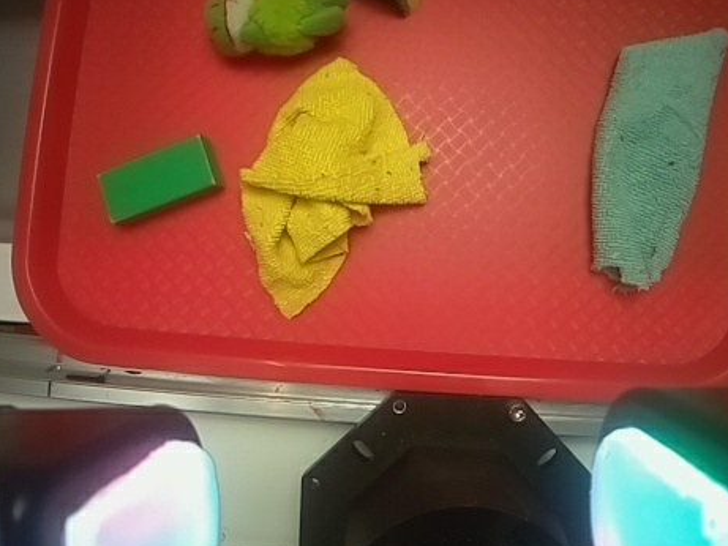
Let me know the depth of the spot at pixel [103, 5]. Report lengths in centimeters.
29.9 cm

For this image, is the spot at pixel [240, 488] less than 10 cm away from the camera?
no

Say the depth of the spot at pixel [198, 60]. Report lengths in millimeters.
293 mm

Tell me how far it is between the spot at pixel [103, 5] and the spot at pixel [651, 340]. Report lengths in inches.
14.5 in

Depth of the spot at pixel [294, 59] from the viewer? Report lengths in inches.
11.3 in

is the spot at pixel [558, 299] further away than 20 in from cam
no

